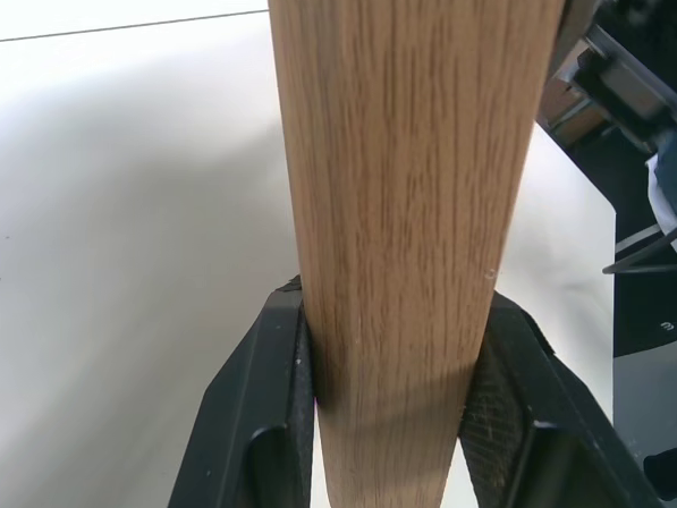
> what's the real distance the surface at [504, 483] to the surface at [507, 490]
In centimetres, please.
0.1 cm
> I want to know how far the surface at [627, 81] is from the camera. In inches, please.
5.3 in
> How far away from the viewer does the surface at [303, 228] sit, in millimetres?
65 mm
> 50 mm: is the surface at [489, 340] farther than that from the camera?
Yes
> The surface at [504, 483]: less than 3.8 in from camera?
Yes
